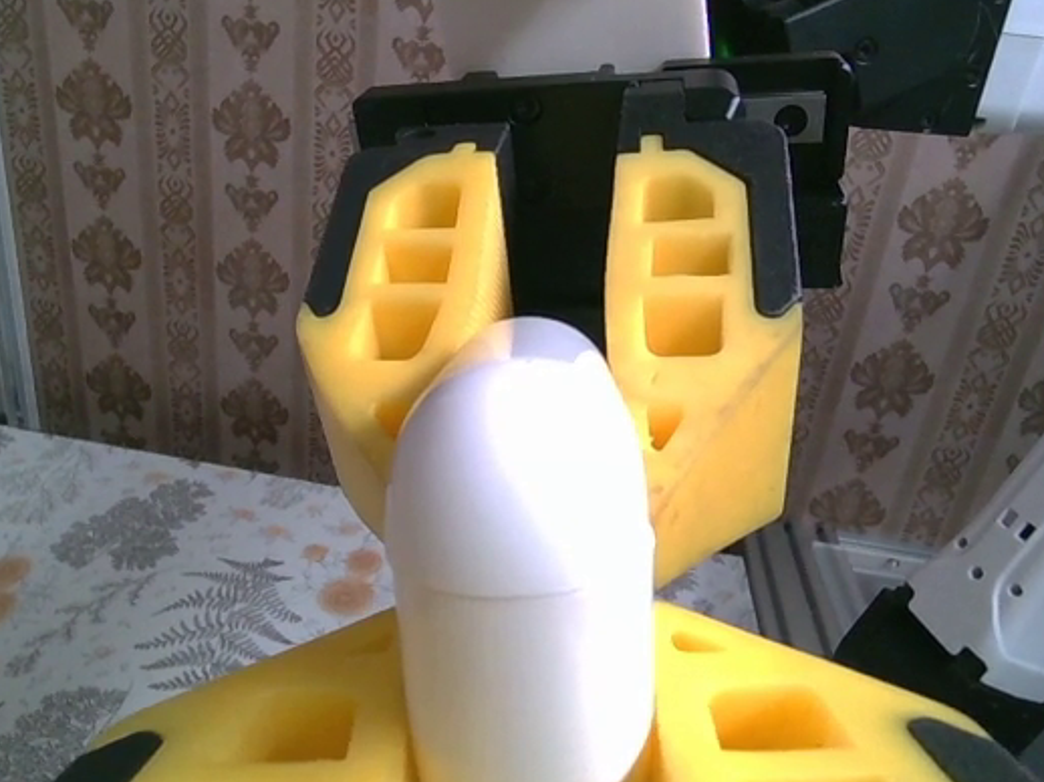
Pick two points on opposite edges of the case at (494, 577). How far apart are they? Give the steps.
Real size ≈ 2.1 cm
Endpoints: (394, 577), (651, 577)
Size in pixels = 651 − 394 = 257 px
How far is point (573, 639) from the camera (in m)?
0.059
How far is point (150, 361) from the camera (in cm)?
75.7
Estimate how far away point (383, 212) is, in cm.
12.2
